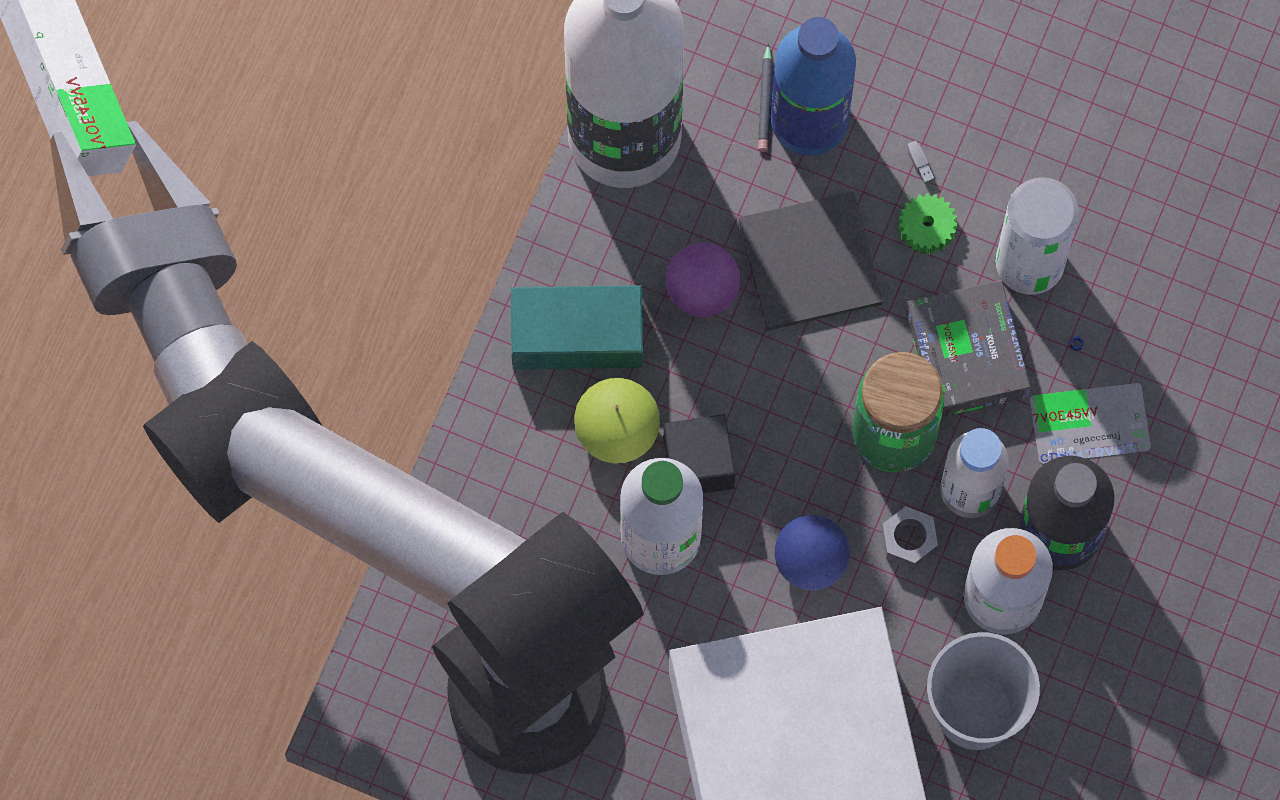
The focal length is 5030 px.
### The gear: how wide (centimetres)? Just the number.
4

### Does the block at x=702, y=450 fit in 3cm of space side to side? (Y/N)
N

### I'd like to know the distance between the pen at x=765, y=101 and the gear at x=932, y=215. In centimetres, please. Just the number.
16

